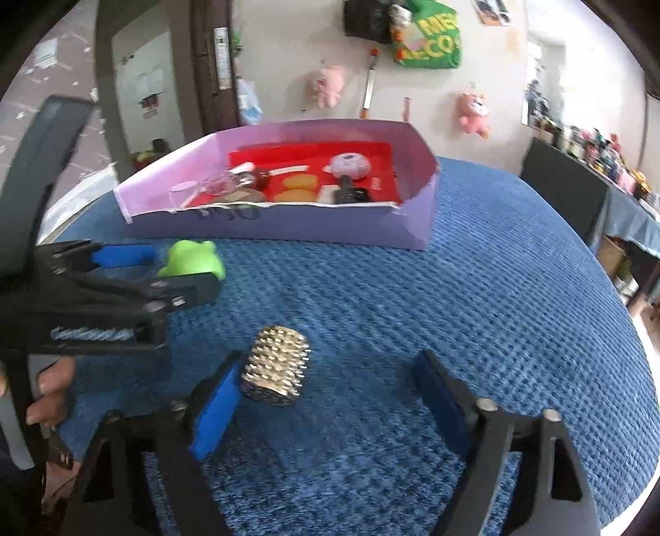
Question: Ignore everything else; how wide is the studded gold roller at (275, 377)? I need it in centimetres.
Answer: For the studded gold roller at (275, 377), the width is 2.7 cm.

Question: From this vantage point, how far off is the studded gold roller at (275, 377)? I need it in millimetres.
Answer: The z-distance from the camera to the studded gold roller at (275, 377) is 97 mm.

